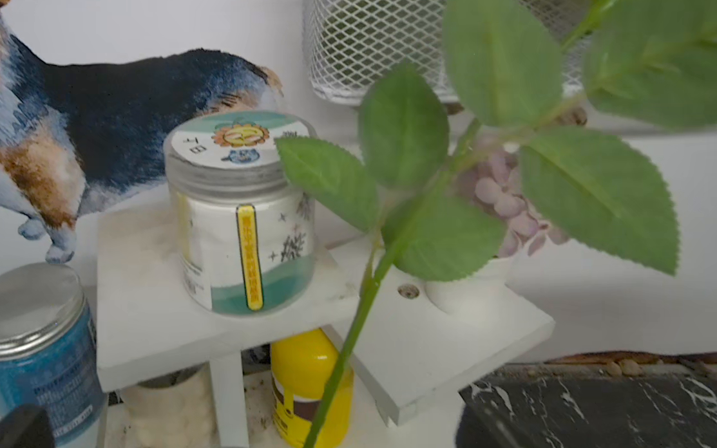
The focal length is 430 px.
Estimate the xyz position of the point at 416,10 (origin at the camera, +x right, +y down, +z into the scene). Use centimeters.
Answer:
(2.8, -10.3, 22.5)

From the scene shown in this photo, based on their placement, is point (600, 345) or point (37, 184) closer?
point (37, 184)

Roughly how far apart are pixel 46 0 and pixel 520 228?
380 mm

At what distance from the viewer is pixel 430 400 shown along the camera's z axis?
30.9cm

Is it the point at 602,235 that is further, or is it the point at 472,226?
the point at 472,226

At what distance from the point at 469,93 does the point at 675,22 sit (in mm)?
56

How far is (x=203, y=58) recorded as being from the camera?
0.337 metres

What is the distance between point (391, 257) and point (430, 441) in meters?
0.310

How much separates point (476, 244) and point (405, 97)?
0.068 m

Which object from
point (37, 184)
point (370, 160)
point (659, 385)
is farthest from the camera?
point (659, 385)

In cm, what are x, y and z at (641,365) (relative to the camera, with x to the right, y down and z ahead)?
(30.2, 14.3, 58.3)

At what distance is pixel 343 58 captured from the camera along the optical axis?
0.776 ft

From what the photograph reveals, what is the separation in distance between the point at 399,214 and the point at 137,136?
281mm

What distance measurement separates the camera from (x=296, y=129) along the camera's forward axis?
230 millimetres

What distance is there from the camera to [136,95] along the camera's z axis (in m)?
0.340

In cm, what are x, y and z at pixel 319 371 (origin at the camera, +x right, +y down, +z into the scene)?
(-3.5, 10.9, 35.6)

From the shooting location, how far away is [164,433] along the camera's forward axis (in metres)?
0.363

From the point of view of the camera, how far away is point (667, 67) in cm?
14.4

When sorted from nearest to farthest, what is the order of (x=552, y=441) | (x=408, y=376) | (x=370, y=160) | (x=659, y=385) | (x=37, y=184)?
(x=370, y=160) < (x=408, y=376) < (x=37, y=184) < (x=552, y=441) < (x=659, y=385)

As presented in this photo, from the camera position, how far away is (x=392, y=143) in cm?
19.7

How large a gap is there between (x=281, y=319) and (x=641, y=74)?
0.183m

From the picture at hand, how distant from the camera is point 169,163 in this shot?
19.9cm

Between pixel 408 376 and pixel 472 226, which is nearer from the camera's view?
pixel 472 226
